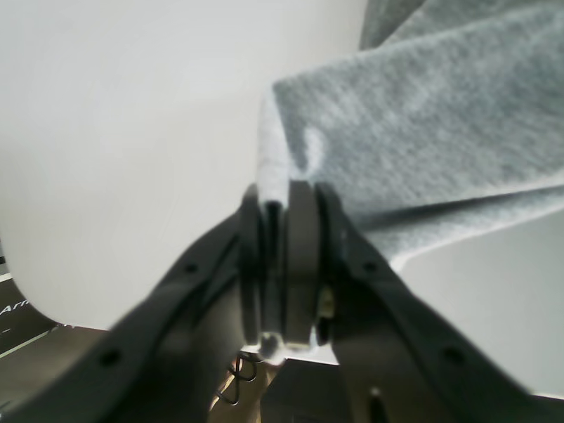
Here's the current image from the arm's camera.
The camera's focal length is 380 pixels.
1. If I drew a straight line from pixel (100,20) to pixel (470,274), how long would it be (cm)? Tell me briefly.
Around 23.5 cm, point to point.
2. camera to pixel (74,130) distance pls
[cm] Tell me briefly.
Roughly 24.5 cm from the viewpoint.
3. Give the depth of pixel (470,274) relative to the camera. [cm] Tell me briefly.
Its depth is about 15.9 cm.
